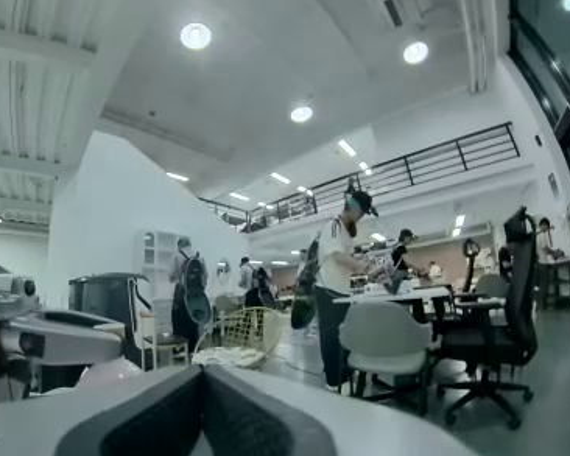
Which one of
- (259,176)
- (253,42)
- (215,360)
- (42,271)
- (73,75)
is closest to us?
(215,360)

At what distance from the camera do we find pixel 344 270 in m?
1.781

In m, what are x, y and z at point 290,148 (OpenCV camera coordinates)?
(0.231, -2.433, 7.306)

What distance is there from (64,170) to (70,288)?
1.434 meters

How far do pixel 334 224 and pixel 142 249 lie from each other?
109.79 inches

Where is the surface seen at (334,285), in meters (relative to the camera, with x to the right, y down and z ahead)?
(0.364, 0.409, 1.735)

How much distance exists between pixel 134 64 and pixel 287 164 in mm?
5233

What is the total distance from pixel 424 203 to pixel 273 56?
4.367 m

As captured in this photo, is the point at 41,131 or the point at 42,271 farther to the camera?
the point at 42,271

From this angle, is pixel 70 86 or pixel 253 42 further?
pixel 253 42

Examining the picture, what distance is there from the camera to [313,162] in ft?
25.764

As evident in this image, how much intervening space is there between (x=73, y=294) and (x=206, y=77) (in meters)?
5.080

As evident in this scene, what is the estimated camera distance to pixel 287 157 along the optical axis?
7.595 metres

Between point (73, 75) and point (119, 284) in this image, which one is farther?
point (119, 284)

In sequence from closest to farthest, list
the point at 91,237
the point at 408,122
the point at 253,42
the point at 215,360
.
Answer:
1. the point at 215,360
2. the point at 91,237
3. the point at 253,42
4. the point at 408,122

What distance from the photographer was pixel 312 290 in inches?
71.61

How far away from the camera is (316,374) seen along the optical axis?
210.9 centimetres

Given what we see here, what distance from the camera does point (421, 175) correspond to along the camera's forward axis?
17.121 ft

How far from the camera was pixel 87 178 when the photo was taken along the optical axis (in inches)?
100.13

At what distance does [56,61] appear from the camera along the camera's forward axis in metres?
0.937

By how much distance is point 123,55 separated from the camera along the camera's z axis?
1099 mm

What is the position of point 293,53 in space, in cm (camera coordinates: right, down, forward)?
(39.4, -370.6, 462.2)

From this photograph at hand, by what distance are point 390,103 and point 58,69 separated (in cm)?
663.2
